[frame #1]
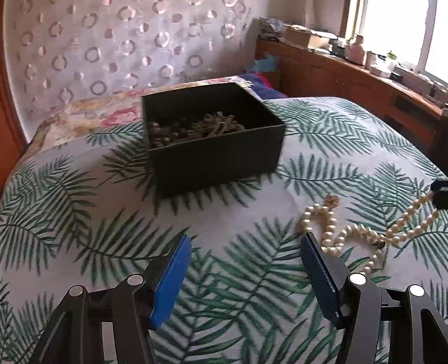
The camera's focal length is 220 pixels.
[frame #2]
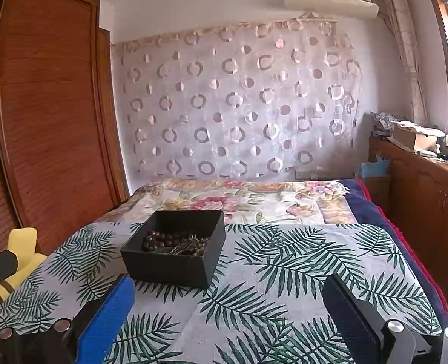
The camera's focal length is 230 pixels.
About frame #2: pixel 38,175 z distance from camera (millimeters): 802
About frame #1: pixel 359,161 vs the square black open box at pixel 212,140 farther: pixel 359,161
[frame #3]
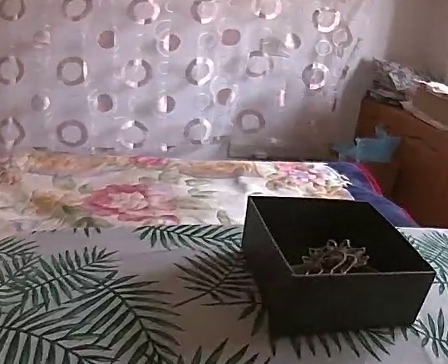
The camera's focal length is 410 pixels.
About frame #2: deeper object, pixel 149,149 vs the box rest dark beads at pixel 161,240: pixel 149,149
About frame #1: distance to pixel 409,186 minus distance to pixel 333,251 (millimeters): 61
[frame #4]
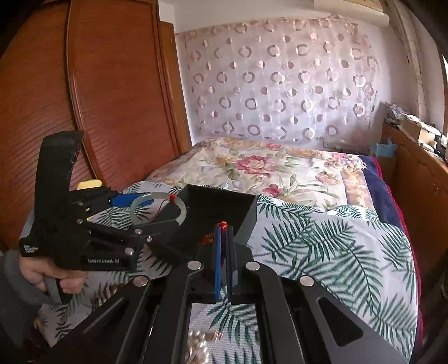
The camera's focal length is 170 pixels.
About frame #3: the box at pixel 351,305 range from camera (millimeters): 283
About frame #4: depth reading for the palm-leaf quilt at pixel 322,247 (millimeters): 216
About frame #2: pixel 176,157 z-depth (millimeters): 2271
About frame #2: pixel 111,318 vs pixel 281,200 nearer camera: pixel 111,318
